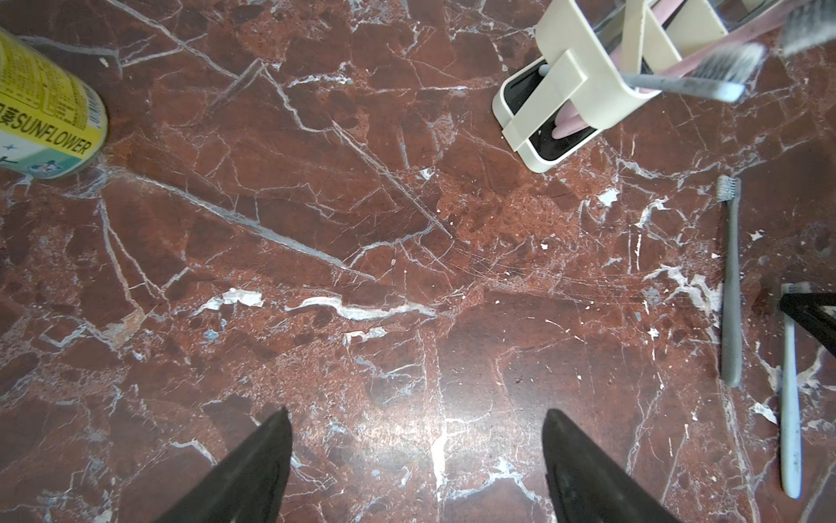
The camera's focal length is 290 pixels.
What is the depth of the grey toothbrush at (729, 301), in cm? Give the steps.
Actual size ≈ 18.4 cm
Edge pixels: (728, 176), (730, 386)
Apparent size = √((730 − 728)² + (386 − 176)²) = 210 px
Depth = focal length × actual size ÷ apparent size = 290 × 18.4 ÷ 210 = 25.4 cm
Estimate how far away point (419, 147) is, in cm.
26.2
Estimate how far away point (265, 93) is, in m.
0.253
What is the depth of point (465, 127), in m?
0.267
